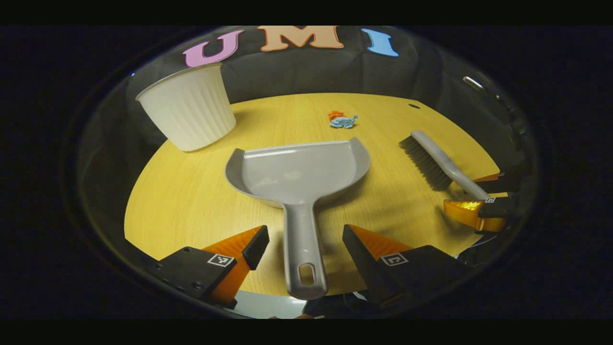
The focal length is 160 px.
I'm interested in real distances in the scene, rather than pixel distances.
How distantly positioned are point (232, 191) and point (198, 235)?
9.8 cm

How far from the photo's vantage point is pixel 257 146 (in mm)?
295

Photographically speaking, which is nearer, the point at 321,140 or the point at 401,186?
the point at 401,186

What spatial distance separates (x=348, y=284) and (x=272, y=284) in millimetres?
82

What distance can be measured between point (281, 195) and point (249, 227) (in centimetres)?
6.5

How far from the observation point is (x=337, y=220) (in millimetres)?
175

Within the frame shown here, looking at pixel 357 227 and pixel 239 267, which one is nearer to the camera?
pixel 239 267

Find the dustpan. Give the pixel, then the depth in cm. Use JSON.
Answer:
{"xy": [297, 174], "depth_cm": 22.2}

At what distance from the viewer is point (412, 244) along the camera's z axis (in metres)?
0.14

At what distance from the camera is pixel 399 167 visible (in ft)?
0.75

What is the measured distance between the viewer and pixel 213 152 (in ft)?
0.96

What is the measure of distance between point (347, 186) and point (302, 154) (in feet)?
0.36

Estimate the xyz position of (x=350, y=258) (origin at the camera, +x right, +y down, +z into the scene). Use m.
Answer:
(0.049, 0.107, 0.139)

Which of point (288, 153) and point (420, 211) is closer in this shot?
point (420, 211)

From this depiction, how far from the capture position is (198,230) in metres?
0.17

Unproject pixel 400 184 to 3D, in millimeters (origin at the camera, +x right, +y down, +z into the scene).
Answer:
(147, 18, 203)

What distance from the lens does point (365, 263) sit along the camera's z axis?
0.268 feet

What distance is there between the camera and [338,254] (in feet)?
0.47
